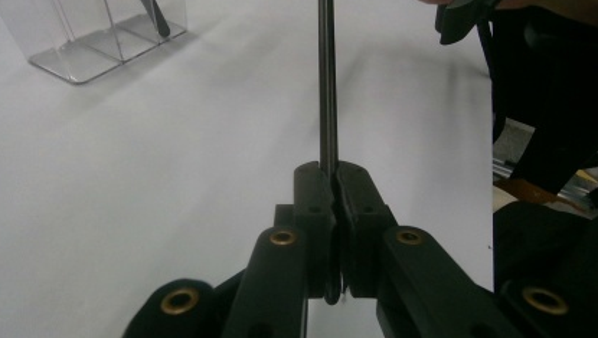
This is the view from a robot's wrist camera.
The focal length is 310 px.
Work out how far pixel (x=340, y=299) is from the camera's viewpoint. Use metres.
approx. 0.161 metres
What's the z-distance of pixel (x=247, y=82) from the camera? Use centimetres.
approx. 27.2 centimetres
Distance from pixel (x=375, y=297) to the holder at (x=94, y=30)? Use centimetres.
approx. 26.0 centimetres
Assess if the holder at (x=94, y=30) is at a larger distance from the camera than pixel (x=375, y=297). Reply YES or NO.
YES
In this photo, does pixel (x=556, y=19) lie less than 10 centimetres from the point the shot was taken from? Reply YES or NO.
NO
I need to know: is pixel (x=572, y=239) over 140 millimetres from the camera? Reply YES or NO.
YES
